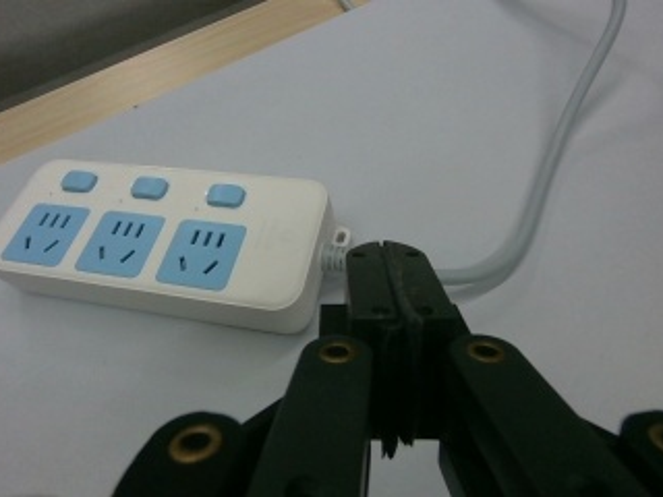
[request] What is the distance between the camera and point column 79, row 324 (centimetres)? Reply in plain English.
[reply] Somewhere near 22.7 centimeters.
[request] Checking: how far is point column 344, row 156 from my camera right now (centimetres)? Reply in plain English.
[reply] The depth is 26.7 centimeters.
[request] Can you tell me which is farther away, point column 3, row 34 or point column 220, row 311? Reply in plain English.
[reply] Point column 3, row 34 sits farther back.
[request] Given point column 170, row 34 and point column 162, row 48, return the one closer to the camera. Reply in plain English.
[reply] Going with point column 162, row 48.
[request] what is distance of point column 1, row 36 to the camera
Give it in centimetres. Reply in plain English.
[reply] 175.6 centimeters or so.
